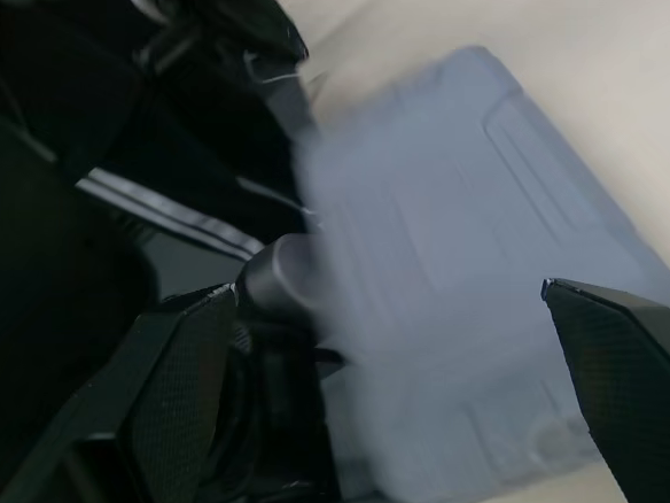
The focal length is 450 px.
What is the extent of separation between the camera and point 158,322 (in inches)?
2.86

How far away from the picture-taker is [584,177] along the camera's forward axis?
0.177m

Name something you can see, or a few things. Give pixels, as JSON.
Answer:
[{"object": "case", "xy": [472, 263]}]

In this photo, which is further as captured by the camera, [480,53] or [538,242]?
[480,53]

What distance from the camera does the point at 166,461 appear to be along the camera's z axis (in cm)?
6.5

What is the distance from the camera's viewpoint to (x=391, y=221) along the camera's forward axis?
211mm

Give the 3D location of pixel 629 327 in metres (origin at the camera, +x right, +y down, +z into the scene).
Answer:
(0.046, 0.012, 0.069)

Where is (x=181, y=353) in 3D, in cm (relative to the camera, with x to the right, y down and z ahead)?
(-2.4, 1.6, 7.1)

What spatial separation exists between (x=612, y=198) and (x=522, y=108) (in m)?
0.061

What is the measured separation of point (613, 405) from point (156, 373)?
2.87 inches

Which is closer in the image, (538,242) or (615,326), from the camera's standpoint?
(615,326)

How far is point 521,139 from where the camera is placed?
0.643 feet

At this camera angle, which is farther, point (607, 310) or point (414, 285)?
point (414, 285)

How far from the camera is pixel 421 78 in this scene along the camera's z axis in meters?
0.244

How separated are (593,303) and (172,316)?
0.073m

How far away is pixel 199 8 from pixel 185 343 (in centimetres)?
22.9

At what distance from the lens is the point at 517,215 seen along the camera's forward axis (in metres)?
0.180

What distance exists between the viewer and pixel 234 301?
100mm
